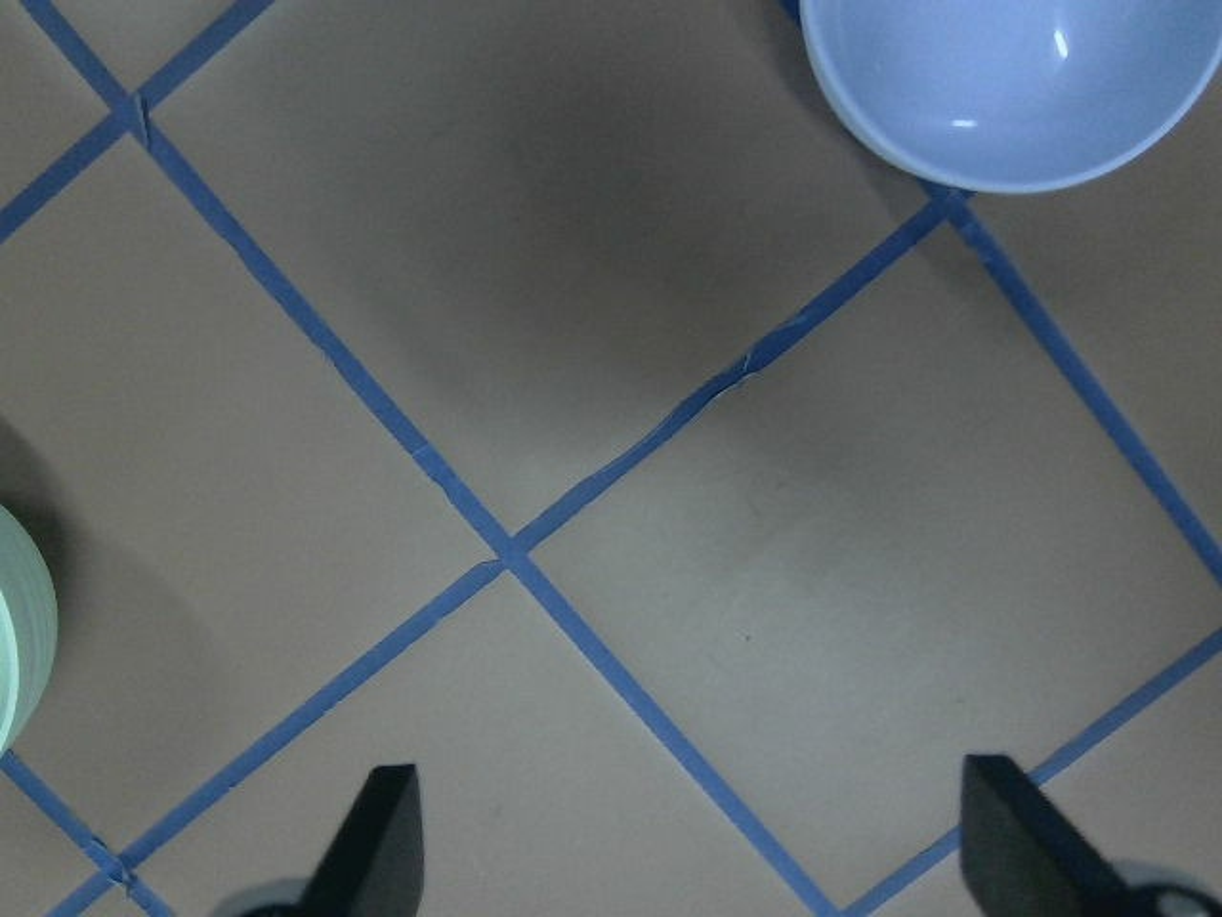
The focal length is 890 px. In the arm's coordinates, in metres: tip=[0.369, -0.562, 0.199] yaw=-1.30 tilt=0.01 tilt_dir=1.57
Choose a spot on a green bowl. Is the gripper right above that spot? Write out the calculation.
Green bowl: at (27, 593)
Going straight down, the gripper lands at: (655, 548)
Offset right in the picture ≈ -0.250 m
Offset up in the picture ≈ -0.010 m
Picture right, in the arm's axes = (cos(yaw), sin(yaw)) = (cos(-1.30), sin(-1.30)) = (0.267, -0.964)
Picture up, in the arm's axes = (-sin(yaw), cos(yaw)) = (0.964, 0.267)
Move = offset right × picture right + offset up × picture up = -0.250 × (0.267, -0.964) + (-0.010) × (0.964, 0.267) = (-0.076, 0.238) m
New position = tip + move = (0.369, -0.562) + (-0.076, 0.238) = (0.293, -0.324) m
Distance to move = √((-0.076)² + 0.238²) = 0.250 m
Lined up (within 0.02 m)? 0.250 ≥ 0.02, so no
